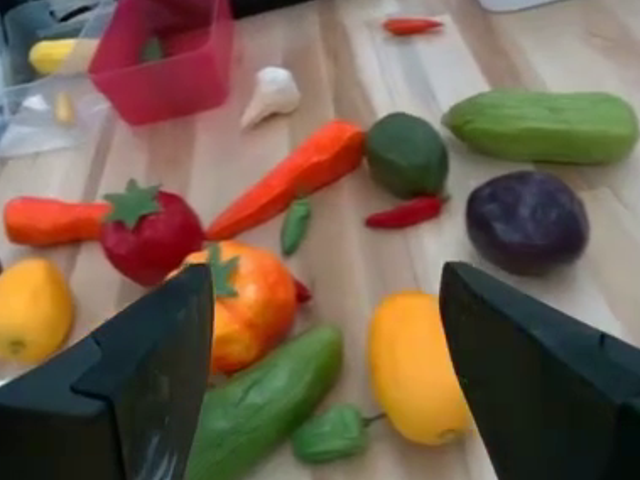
Prompt: Suppose the photo fades out column by column, beginning on the right. Is the carrot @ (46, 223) gone before the middle of the picture?
Response: no

Prompt: If x-coordinates increased from the right edge toward the left edge, would the carrot have a lower x-coordinate than the thin red chili @ (417, 210)?
Response: no

Prompt: Would the thin red chili @ (417, 210) be in the half of this photo touching the neighbouring image if the neighbour went on the right?
Response: yes

